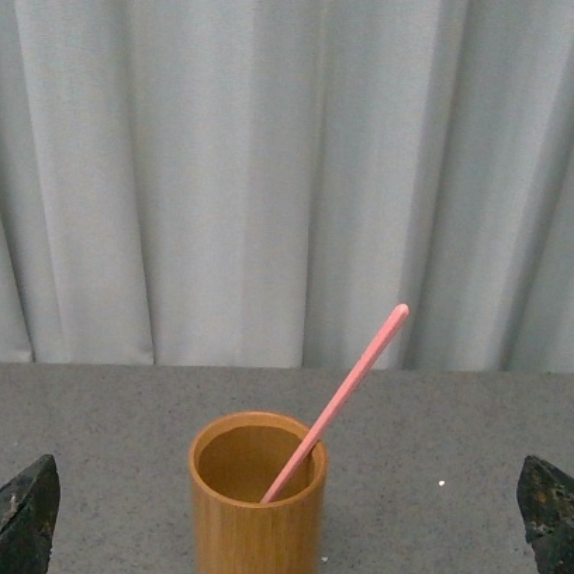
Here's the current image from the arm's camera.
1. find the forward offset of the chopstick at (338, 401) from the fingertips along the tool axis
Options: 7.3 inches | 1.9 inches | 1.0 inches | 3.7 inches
7.3 inches
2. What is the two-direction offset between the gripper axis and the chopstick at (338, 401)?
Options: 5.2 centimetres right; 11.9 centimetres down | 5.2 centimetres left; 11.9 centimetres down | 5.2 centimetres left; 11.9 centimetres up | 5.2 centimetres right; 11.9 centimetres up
5.2 centimetres right; 11.9 centimetres down
